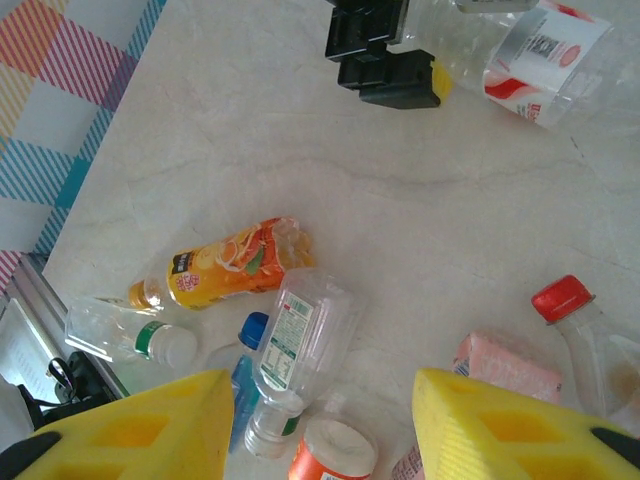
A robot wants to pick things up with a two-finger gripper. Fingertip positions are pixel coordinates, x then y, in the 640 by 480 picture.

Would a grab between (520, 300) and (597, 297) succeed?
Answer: No

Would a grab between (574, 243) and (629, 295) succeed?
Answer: No

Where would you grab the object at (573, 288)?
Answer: [[533, 273], [583, 325]]

